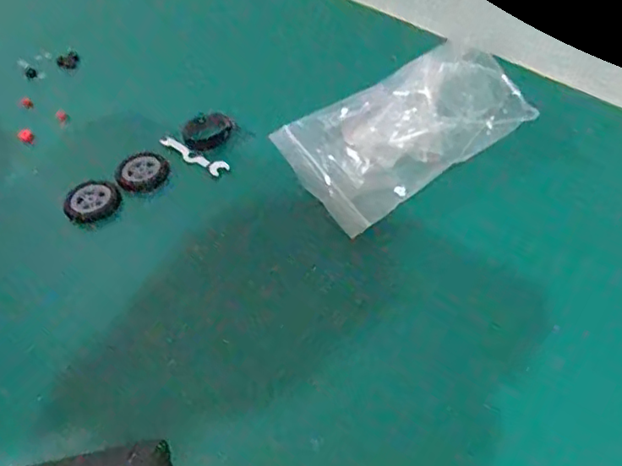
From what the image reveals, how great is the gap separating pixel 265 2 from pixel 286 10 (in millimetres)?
31

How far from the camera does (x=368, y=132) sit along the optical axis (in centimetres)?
40.9

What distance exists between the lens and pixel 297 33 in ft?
2.603

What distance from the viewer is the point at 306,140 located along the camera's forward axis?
423 mm

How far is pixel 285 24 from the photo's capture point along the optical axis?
0.786 m

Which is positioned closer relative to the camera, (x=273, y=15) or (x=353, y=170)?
(x=353, y=170)

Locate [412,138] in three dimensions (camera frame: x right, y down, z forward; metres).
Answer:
(0.071, -0.065, 0.408)

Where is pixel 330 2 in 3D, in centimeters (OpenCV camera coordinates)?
(2.6, -30.5, 77.9)

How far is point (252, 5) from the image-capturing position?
2.504 ft

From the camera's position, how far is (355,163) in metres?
0.385

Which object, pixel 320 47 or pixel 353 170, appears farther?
pixel 320 47

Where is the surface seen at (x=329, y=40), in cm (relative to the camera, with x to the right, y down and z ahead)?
(2.5, -26.2, 79.8)

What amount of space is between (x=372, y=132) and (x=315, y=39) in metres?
0.435

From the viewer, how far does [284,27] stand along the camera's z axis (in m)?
0.787

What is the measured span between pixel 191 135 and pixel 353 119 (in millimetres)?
124

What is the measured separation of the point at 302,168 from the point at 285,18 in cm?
44.1

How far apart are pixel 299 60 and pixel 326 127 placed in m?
0.419

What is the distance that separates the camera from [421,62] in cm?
43.5

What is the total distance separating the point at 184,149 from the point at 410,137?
167 mm

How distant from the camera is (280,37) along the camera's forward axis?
792mm

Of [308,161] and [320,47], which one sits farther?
[320,47]
